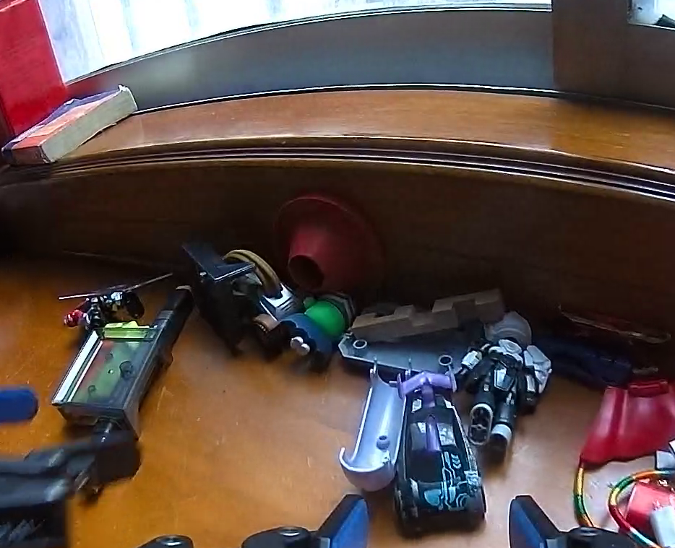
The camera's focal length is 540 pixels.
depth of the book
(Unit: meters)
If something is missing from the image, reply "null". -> Approx. 0.440 m.
